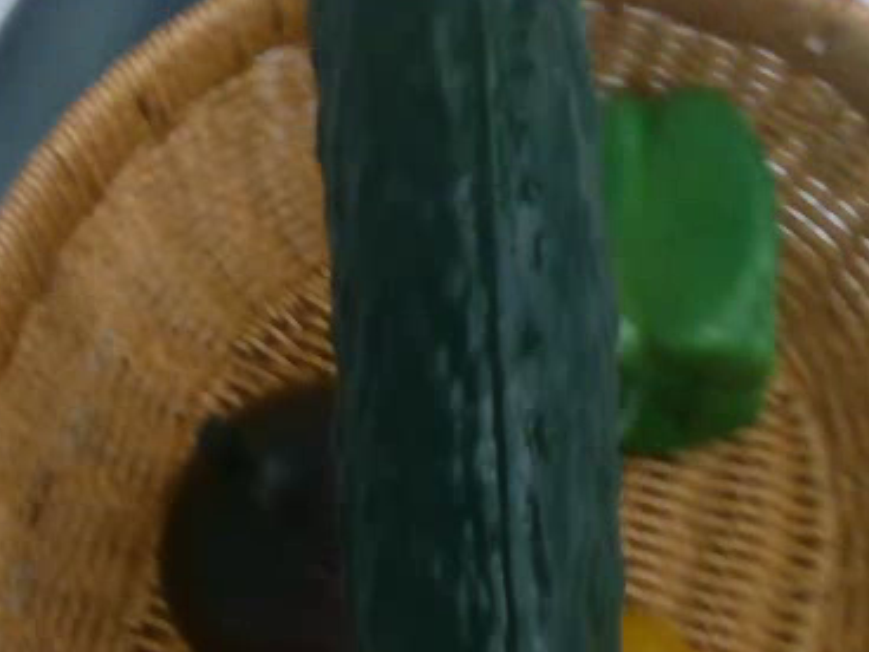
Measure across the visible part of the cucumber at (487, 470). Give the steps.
Real size ≈ 2.8 cm
Edge pixels: (339, 479), (617, 463)
Size in pixels = √((617 - 339)² + (479 - 463)²) = 278 px
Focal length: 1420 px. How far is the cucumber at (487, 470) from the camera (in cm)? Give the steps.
Depth = focal length × real size / size in pixels = 1420 × 2.8 / 278 = 14.3 cm
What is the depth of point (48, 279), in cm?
35.9
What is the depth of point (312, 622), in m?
0.313
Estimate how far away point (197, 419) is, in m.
0.399
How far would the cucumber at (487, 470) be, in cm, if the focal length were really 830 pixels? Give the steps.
Depth = focal length × real size / size in pixels = 830 × 2.8 / 278 = 8.4 cm
